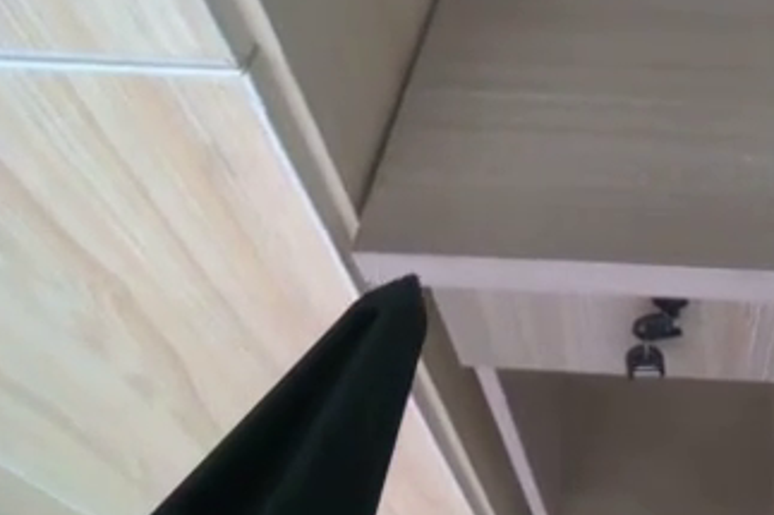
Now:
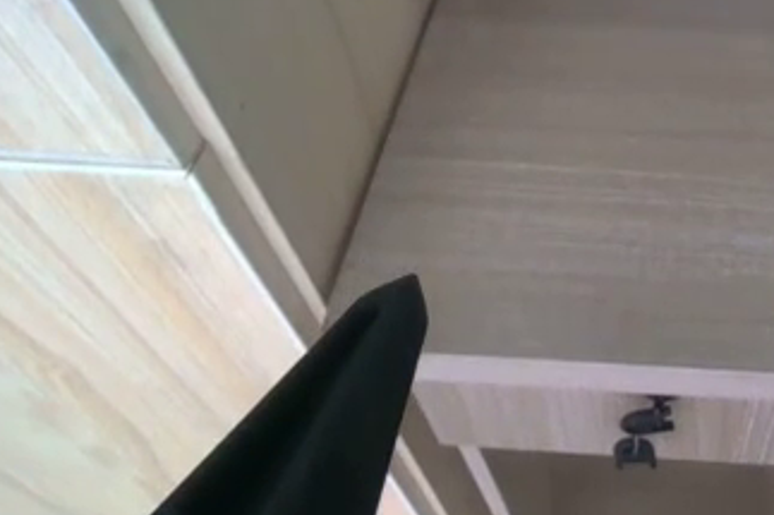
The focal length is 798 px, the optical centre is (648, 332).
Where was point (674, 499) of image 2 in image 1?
[681, 453]
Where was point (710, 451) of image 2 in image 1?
[716, 366]
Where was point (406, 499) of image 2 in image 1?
[427, 429]
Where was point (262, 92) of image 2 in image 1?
[305, 7]
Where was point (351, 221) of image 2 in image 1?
[380, 145]
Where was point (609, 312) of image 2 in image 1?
[621, 220]
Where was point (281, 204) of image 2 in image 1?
[321, 115]
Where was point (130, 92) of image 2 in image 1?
out of view
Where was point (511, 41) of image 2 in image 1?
out of view
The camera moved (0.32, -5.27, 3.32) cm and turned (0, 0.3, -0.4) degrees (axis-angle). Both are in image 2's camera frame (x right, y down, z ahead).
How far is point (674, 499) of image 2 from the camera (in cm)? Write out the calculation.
In image 1: (681, 453)
Lens distortion: small
Corrected for the turn = (681, 453) rotated by (0, -0.3, 0.4) degrees = (676, 453)
Disparity in y = 453 - 499 = -46 px
Pixels from centre = 453 - 332 = 121 px
Depth = (focal length * move down - pixels from centre * move ahead) / disparity = (798 * (-5.27) - 121 * 3.32) / (-46) = (-4205.46 - 401.72) / (-46) = -4607.18 / (-46) = 100.2 cm
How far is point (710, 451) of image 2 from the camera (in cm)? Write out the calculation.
In image 1: (716, 366)
Lens distortion: small
Corrected for the turn = (716, 366) rotated by (0, -0.3, 0.4) degrees = (712, 366)
Disparity in y = 366 - 451 = -85 px
Pixels from centre = 366 - 332 = 34 px
Depth = (focal length * move down - pixels from centre * move ahead) / disparity = (798 * (-5.27) - 34 * 3.32) / (-85) = (-4205.46 - 112.88) / (-85) = -4318.34 / (-85) = 50.8 cm
